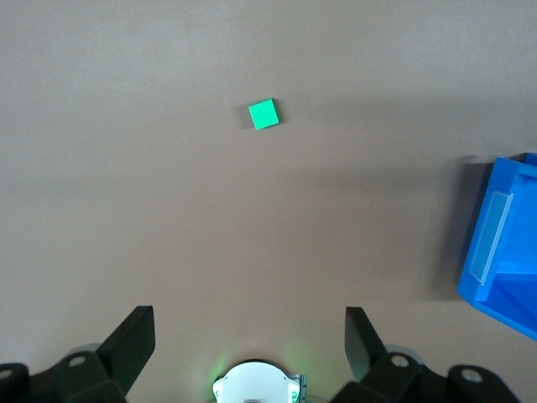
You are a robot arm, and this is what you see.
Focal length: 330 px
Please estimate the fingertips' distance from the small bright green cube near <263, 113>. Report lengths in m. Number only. 0.355
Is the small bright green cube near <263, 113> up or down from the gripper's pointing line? up
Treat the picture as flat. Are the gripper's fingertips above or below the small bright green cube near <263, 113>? below
